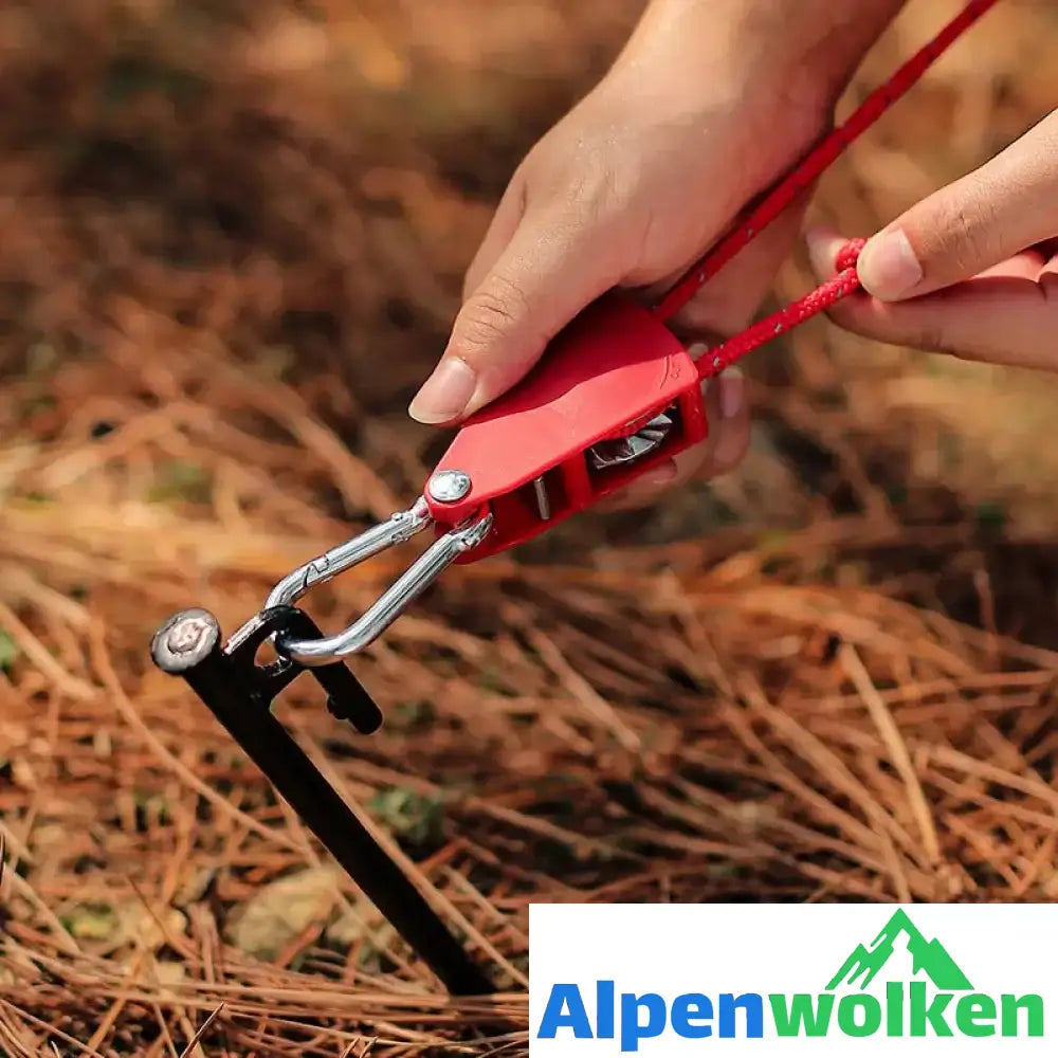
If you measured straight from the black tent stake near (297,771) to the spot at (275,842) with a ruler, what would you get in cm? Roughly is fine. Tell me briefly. Estimated: 13 centimeters.
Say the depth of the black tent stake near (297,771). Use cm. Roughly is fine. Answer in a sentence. Its depth is about 52 centimeters.
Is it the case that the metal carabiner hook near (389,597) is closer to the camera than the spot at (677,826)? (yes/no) Yes.
